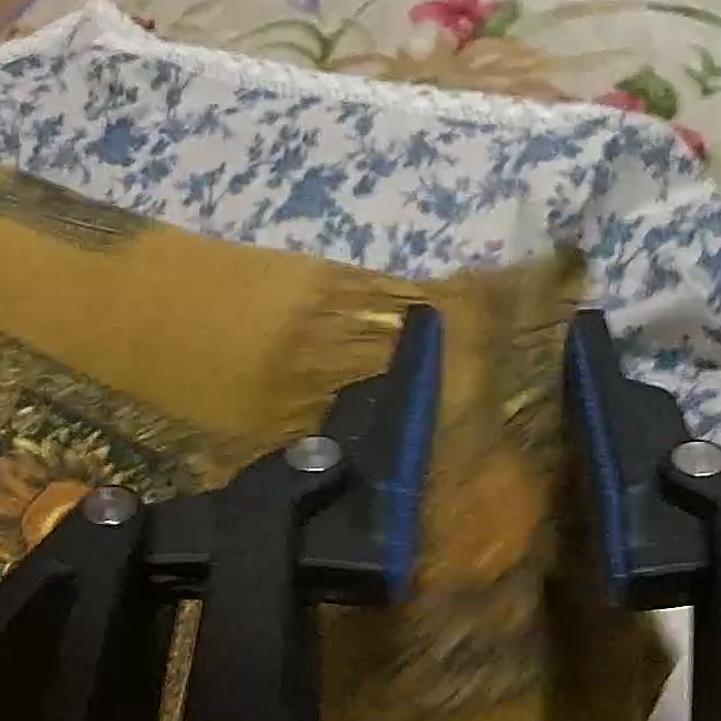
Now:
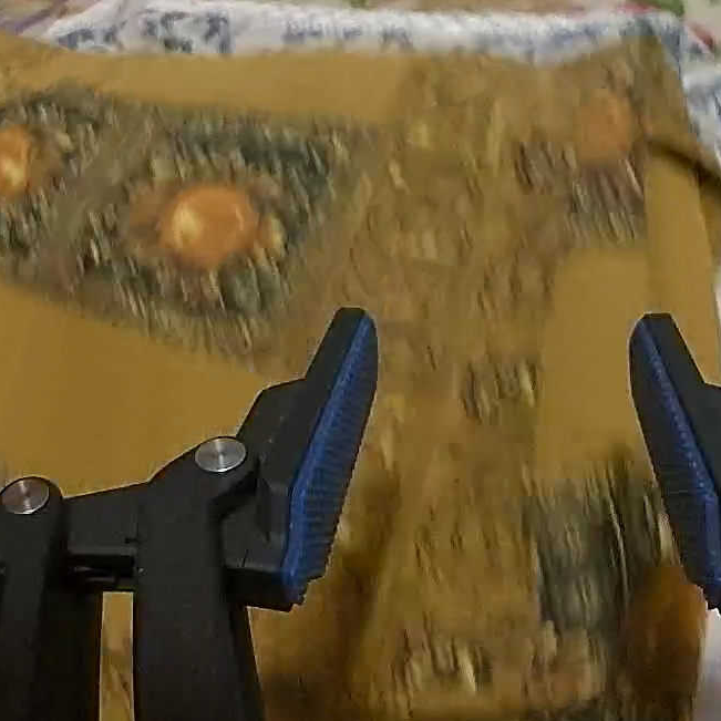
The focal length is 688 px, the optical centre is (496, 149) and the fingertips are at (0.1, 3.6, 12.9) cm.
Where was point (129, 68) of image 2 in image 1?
[1, 249]
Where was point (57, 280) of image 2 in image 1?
out of view
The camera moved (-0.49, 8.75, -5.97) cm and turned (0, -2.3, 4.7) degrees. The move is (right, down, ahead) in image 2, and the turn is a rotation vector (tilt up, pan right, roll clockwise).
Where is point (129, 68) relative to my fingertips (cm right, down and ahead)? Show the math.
Match in image 1: (1, 249)
Lens distortion: too large to triangulate
Depth by eye ≈ 26.5 cm
Right of the camera ≈ -15.9 cm
Down from the camera ≈ -3.5 cm
Offset = (right, down, depth) − fingertips = (-15.9, -3.5, 26.5) − (0.1, 3.6, 12.9) = (-16.0, -7.1, 13.6) cm
Would the fingertips close on that exact spot? no
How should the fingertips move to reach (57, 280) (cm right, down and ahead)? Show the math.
Match in image 1: out of view, so can't triangulate
Depth by eye ≈ 19.8 cm
Right of the camera ≈ -15.1 cm
Down from the camera ≈ 4.5 cm
Offset = (right, down, depth) − fingertips = (-15.1, 4.5, 19.8) − (0.1, 3.6, 12.9) = (-15.2, 0.9, 6.9) cm
Would the fingertips close on that exact spot? no
